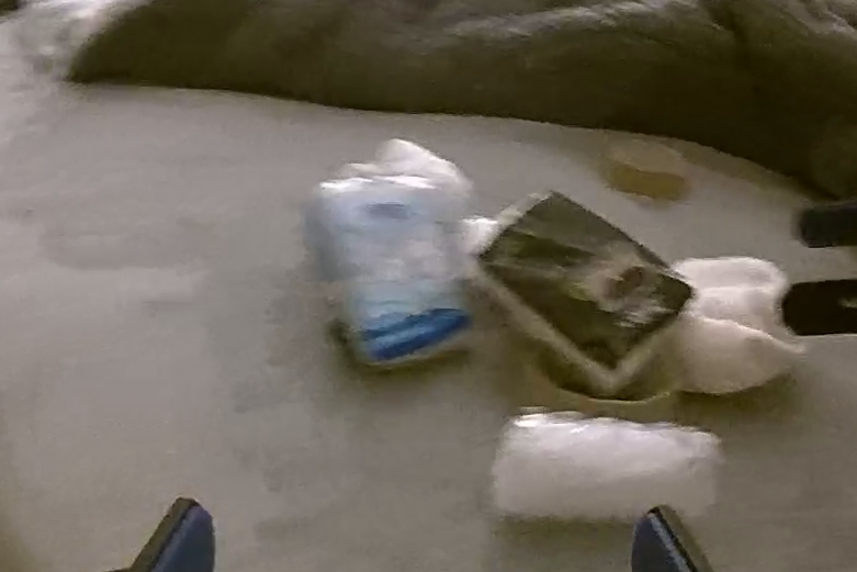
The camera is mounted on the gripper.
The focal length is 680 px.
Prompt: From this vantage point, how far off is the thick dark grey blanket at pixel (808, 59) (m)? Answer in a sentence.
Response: Along the camera's viewing axis, the thick dark grey blanket at pixel (808, 59) is 0.334 metres out.

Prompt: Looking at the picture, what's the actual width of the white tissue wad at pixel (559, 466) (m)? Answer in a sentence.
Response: From the image, the width of the white tissue wad at pixel (559, 466) is estimated at 0.030 metres.

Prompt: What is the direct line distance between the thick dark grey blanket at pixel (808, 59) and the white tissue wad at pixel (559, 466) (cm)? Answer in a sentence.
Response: The distance separating the thick dark grey blanket at pixel (808, 59) and the white tissue wad at pixel (559, 466) is roughly 32.0 centimetres.

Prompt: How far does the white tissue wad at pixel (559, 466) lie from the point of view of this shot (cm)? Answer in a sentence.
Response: Seen from the camera, the white tissue wad at pixel (559, 466) lies at a depth of 18.4 centimetres.

